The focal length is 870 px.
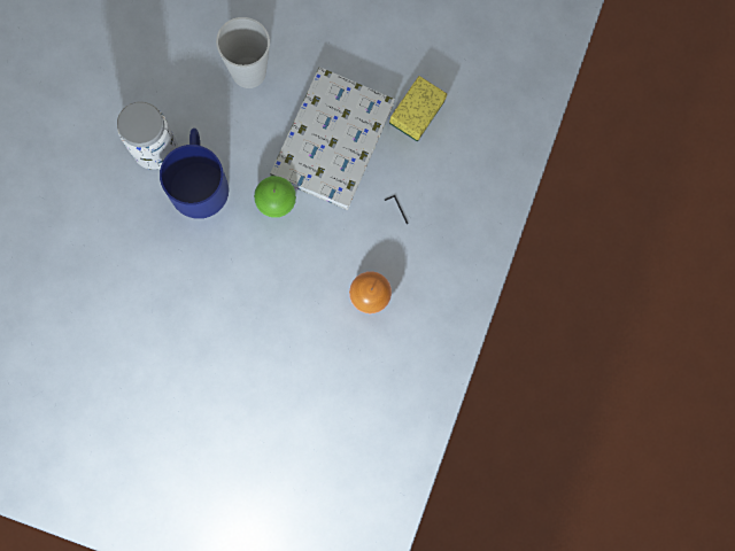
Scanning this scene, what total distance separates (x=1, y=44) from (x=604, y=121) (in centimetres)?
145.0

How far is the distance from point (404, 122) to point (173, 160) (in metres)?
0.359

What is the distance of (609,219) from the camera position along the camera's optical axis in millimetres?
2185

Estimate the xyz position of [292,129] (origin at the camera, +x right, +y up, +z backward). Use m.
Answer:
(-0.117, 0.229, -1.368)

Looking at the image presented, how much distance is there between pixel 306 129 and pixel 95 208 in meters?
0.344

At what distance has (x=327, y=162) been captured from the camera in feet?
4.471

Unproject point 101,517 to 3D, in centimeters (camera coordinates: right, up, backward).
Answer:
(-38.5, -35.1, -128.1)

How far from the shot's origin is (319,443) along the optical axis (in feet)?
4.318

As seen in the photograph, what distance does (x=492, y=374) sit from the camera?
210.3cm

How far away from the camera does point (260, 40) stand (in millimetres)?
1342

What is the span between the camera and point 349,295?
1.326 metres

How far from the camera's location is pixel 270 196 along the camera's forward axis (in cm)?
131.5

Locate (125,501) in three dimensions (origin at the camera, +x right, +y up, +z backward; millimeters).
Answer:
(-352, -329, -1287)

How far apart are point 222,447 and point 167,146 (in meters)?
0.454

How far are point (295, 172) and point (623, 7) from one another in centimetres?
133.3

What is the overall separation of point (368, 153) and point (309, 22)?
247 millimetres

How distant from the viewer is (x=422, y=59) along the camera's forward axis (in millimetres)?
1427

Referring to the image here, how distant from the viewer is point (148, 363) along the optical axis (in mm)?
1321
